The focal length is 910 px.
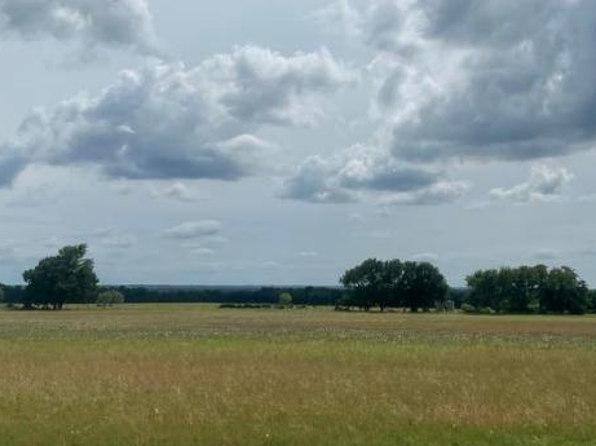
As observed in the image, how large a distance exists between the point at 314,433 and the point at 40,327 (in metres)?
64.1

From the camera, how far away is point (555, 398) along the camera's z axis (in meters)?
23.7

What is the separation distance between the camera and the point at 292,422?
20608 millimetres

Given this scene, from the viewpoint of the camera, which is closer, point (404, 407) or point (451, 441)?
point (451, 441)

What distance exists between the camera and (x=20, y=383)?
27.9 m

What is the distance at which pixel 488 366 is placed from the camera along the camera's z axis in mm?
34812

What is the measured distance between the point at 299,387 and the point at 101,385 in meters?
5.87

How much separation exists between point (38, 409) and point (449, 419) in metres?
9.99

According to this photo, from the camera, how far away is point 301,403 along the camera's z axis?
2305 centimetres

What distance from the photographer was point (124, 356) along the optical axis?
4032 centimetres

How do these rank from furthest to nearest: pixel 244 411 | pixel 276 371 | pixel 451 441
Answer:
pixel 276 371 → pixel 244 411 → pixel 451 441

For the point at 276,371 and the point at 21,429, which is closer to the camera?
the point at 21,429

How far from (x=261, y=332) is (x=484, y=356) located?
2877 cm

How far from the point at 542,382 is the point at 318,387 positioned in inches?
284

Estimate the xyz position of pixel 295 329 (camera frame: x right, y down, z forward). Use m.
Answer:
(-0.18, 8.86, 76.99)

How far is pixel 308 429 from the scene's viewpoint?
19686 millimetres

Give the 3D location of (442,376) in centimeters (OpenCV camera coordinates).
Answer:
(476, 503, 3004)

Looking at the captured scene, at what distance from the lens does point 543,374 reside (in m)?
31.0

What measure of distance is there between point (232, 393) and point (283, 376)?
469 cm

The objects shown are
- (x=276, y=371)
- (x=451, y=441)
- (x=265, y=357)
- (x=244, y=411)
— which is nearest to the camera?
(x=451, y=441)

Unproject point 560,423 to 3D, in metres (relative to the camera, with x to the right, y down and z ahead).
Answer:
(5.81, 4.42, 20.26)

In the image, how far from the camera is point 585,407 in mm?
22269
